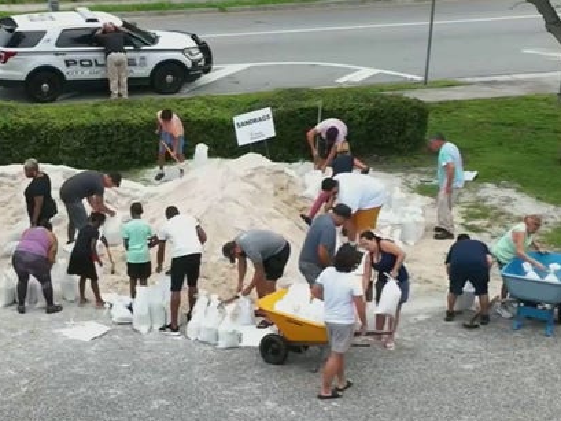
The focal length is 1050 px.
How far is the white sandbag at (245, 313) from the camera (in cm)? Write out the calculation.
Endpoints: (243, 296), (245, 326)
Actual size ≈ 34.0 cm
Size in pixels = √((245 - 243)² + (326 - 296)²) = 30 px
Depth = focal length · actual size / size in pixels = 1050 · 34.0 / 30 = 1190.0 cm
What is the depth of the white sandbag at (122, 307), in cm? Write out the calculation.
Endpoints: (120, 295), (120, 324)
Actual size ≈ 33.3 cm
Size in pixels = 324 - 295 = 29 px
Depth = focal length · actual size / size in pixels = 1050 · 33.3 / 29 = 1205.7 cm
